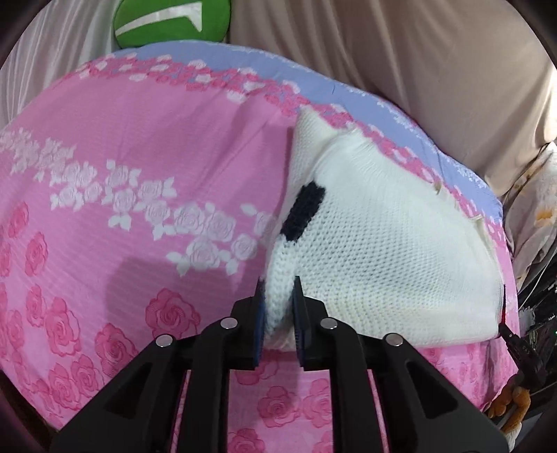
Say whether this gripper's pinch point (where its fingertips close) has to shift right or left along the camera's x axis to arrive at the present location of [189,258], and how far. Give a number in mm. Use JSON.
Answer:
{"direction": "left", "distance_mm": 62}

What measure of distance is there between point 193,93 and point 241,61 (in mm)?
174

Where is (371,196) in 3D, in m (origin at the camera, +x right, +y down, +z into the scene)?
(0.096, -0.034, 0.201)

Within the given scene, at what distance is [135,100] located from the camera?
0.207 metres

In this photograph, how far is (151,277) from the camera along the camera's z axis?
12.7 cm

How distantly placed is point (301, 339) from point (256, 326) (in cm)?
1.9

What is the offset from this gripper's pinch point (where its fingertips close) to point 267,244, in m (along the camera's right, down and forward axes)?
(-0.007, -0.023, 0.040)

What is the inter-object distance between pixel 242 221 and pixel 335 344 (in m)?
0.127

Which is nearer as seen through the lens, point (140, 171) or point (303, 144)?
point (140, 171)

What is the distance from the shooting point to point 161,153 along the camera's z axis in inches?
7.04

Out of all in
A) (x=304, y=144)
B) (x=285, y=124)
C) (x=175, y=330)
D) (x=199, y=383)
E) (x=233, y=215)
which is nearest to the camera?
(x=199, y=383)

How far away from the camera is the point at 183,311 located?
0.125 metres

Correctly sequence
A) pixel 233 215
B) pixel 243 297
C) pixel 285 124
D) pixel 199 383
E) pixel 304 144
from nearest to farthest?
pixel 199 383 → pixel 243 297 → pixel 233 215 → pixel 304 144 → pixel 285 124

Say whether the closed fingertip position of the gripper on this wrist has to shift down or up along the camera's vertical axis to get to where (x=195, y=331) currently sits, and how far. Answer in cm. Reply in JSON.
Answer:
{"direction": "down", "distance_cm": 3.2}

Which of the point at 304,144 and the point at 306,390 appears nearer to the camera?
the point at 306,390

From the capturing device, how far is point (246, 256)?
0.524 ft

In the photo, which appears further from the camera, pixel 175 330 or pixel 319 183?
pixel 319 183

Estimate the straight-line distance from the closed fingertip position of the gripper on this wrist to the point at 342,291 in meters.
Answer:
0.049

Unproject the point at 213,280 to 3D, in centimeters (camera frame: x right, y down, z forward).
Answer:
(-4.4, 3.6, 14.2)

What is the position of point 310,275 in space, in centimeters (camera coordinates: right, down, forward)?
(2.2, 3.1, 14.1)

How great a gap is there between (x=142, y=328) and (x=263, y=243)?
11.2cm

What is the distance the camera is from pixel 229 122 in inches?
9.07

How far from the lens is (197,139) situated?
0.202 m

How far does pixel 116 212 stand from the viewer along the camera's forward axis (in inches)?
5.39

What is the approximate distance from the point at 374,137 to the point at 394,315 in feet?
1.100

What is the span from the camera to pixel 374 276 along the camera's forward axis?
0.154 m

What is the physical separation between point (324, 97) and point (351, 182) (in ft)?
0.879
